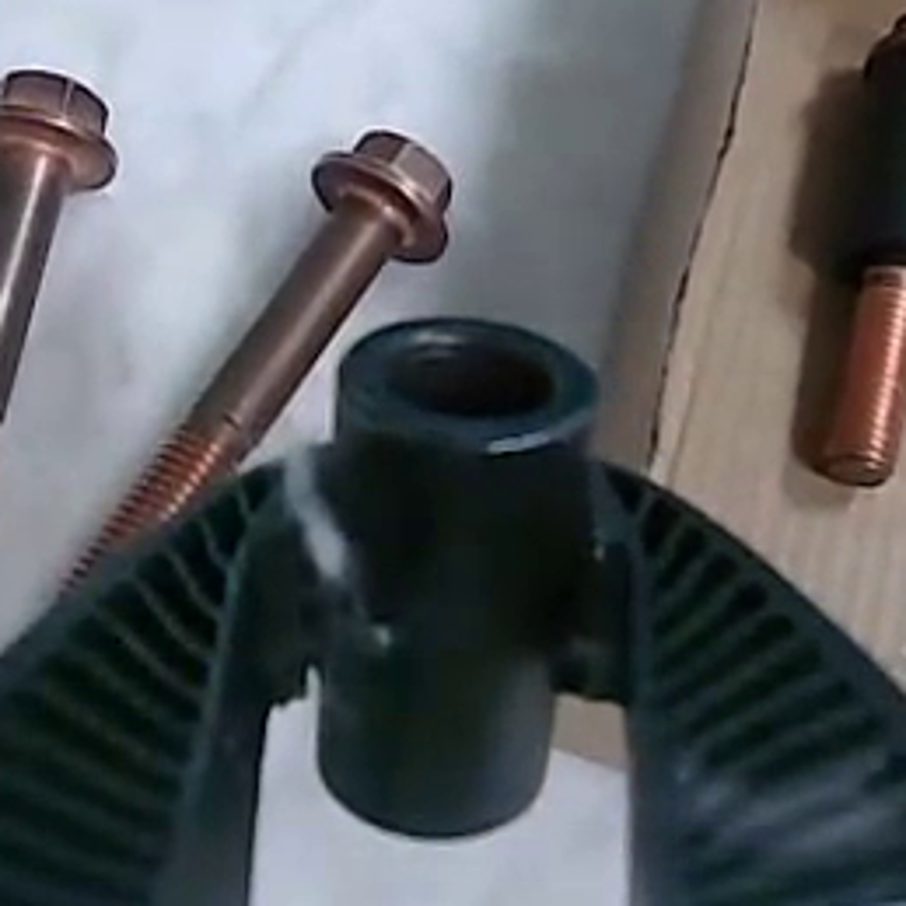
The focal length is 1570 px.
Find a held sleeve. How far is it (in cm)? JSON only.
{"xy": [463, 442], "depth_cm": 11.3}
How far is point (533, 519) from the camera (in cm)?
11.6
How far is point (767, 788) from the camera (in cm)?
9.3
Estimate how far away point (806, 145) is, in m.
0.27
